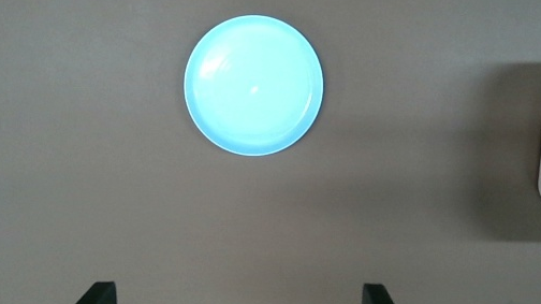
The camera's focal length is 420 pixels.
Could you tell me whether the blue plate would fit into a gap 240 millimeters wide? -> yes
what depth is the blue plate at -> approx. 566 millimeters
